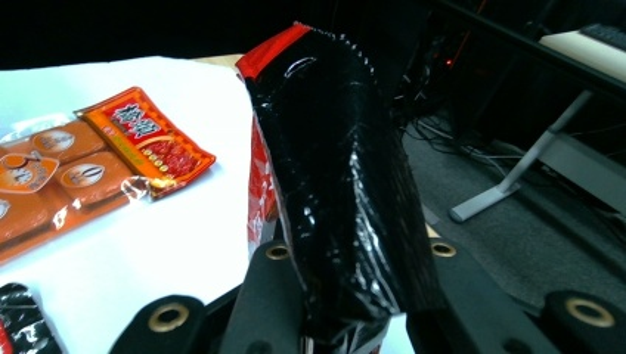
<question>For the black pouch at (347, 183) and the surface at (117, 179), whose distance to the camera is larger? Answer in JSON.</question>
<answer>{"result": "surface at (117, 179)"}</answer>
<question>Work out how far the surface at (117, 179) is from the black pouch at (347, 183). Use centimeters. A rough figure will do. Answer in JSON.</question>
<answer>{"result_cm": 35}</answer>
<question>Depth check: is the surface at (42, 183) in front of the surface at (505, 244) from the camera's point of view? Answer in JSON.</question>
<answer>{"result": true}</answer>
